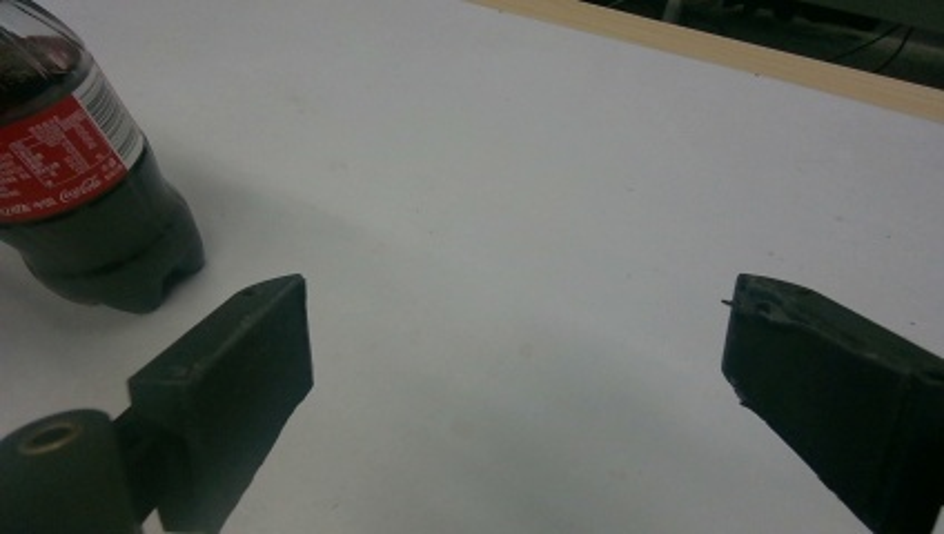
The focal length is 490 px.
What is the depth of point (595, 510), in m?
0.164
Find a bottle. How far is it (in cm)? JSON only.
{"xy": [96, 219], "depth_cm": 18.1}
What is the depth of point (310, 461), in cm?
17.5
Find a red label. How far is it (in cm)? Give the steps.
Position in the image: (61, 161)
Edges: (27, 118), (70, 208)
Apparent size = sqrt((70 - 27)**2 + (208 - 118)**2) = 100 px
Actual size ~ 3.2 cm
Depth = focal length * actual size / apparent size = 490 * 3.2 / 100 = 15.7 cm
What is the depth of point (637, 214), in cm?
24.9
